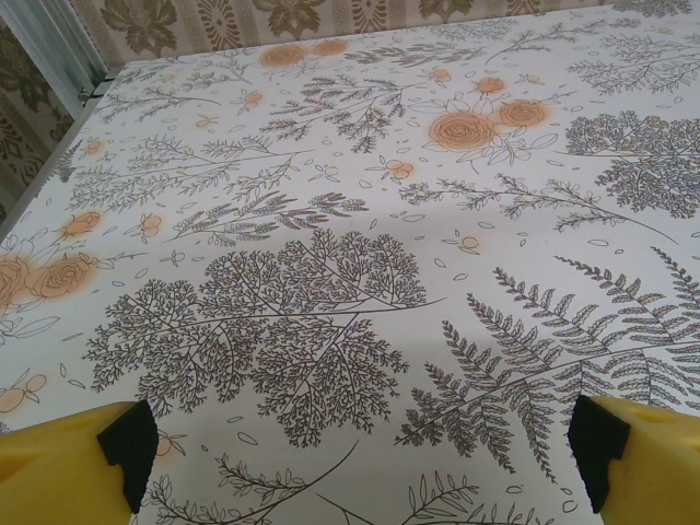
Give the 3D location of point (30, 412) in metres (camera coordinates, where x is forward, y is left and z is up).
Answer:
(0.177, 0.136, -0.063)

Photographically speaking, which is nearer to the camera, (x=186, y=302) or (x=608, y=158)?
(x=186, y=302)

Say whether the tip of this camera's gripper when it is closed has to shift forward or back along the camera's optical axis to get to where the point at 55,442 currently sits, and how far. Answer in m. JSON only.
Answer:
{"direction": "back", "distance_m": 0.021}

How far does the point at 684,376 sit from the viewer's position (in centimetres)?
15.6

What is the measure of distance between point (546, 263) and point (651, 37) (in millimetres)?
239

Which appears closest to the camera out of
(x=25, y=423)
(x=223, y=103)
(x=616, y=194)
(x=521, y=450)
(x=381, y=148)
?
(x=521, y=450)

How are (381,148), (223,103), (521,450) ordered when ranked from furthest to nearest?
(223,103) > (381,148) > (521,450)

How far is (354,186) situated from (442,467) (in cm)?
15.2

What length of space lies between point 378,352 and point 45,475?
0.126 metres

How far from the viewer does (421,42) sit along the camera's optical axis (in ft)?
1.133

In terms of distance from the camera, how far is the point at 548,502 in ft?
0.447

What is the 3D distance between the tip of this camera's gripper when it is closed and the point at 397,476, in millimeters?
67

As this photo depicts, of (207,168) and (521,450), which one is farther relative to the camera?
(207,168)

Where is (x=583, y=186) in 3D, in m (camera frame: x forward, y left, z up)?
(0.223, -0.121, 0.040)

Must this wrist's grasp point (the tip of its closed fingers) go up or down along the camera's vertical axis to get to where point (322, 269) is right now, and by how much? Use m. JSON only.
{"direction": "up", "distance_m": 0.031}

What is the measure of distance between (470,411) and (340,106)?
0.729 feet

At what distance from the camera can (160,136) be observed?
30.1 centimetres

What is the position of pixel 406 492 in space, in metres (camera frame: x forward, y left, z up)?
(0.143, -0.018, -0.077)

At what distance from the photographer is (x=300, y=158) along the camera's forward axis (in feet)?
0.871

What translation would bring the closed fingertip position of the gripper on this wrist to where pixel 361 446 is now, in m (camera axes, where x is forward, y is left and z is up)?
(0.060, -0.001, -0.032)

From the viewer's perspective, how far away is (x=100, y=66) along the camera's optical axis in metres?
0.423

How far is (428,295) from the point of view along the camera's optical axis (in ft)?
0.627

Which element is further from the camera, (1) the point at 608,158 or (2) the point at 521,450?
(1) the point at 608,158

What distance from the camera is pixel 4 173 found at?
0.344 m

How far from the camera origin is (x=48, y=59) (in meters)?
0.389

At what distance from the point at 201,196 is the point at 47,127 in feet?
0.832

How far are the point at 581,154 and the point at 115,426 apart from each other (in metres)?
0.252
